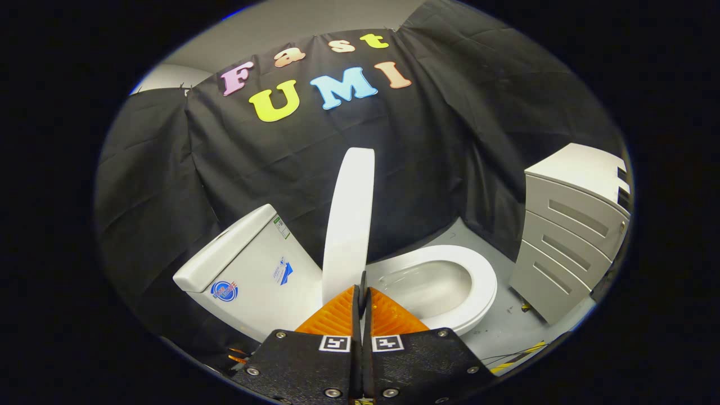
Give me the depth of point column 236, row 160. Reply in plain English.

It's 855 millimeters away.

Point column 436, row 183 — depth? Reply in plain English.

I'd say 1180 millimeters.

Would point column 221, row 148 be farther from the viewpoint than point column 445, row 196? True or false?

false

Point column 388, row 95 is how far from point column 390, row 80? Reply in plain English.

They're about 153 millimeters apart.

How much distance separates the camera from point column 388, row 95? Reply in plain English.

I'd say 962 millimeters.

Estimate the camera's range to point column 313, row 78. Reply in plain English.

Roughly 859 millimeters from the viewpoint.

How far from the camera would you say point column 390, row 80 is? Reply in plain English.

Around 931 millimeters.

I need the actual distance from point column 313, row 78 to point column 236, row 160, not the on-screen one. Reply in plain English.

Approximately 776 millimeters.

